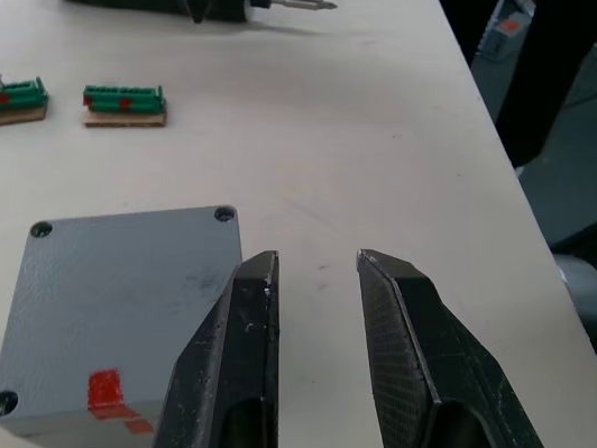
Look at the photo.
* **measured depth of the lid located at (125, 292):** 14 cm.
* **measured depth of pixel (85, 320):** 14 cm.
* **measured depth of pixel (46, 392):** 12 cm.
* **measured depth of pixel (304, 32):** 35 cm.
* **measured depth of pixel (267, 19):** 35 cm.
* **measured depth of pixel (82, 374):** 13 cm.
* **camera distance difference pixel (308, 166) vs pixel (385, 295):** 18 cm.
* **estimated 3D distance, the lid located at (125, 292) to pixel (267, 19):** 28 cm.
